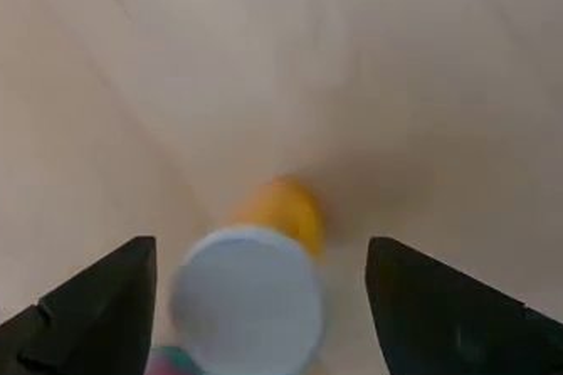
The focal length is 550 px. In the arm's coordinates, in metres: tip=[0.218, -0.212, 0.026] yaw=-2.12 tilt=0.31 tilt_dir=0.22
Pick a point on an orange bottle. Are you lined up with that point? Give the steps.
Orange bottle: at (281, 212)
Spot straight below the gripper: (272, 264)
Offset right in the image ≈ -0.001 m
Offset up in the image ≈ 0.007 m
Image right, in the arm's axes = (cos(yaw), sin(yaw)) = (cos(-2.12), sin(-2.12)) = (-0.522, -0.853)
Image up, in the arm's axes = (-sin(yaw), cos(yaw)) = (0.853, -0.522)
Move = offset right * image right + offset up * image up = -0.001 * (-0.522, -0.853) + 0.007 * (0.853, -0.522) = (0.006, -0.003) m
Target = tip + move = (0.218, -0.212) + (0.006, -0.003) = (0.224, -0.215) m
Length of the move = sqrt(0.006^2 + (-0.003)^2) = 0.007 m
Lined up (within 0.02 m)? 0.007 < 0.02, so yes
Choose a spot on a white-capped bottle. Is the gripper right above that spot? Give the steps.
White-capped bottle: at (249, 303)
Spot straight below the gripper: (272, 264)
Offset right in the image ≈ -0.002 m
Offset up in the image ≈ -0.002 m
Image right, in the arm's axes = (cos(yaw), sin(yaw)) = (cos(-2.12), sin(-2.12)) = (-0.522, -0.853)
Image up, in the arm's axes = (-sin(yaw), cos(yaw)) = (0.853, -0.522)
Move = offset right * image right + offset up * image up = -0.002 * (-0.522, -0.853) + (-0.002) * (0.853, -0.522) = (-0.001, 0.003) m
Target = tip + move = (0.218, -0.212) + (-0.001, 0.003) = (0.217, -0.209) m
Length of the move = sqrt((-0.001)^2 + 0.003^2) = 0.003 m
Lined up (within 0.02 m)? 0.003 < 0.02, so yes
